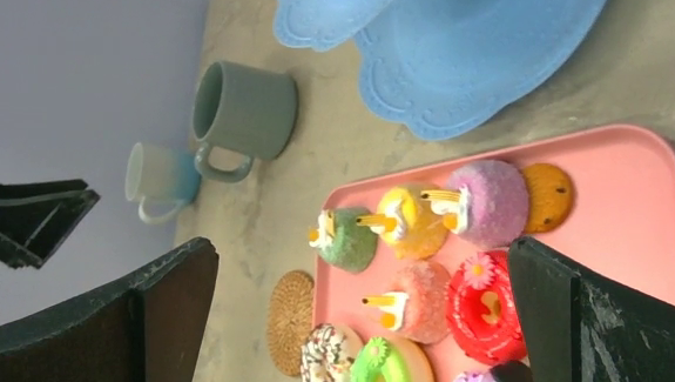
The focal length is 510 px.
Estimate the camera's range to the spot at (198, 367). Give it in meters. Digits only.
0.689
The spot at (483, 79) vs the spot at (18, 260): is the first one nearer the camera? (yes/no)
Yes.
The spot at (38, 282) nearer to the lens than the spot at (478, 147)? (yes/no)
No.
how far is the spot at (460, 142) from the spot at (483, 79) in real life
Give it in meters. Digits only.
0.046
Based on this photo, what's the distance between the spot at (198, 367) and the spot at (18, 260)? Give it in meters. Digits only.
0.285
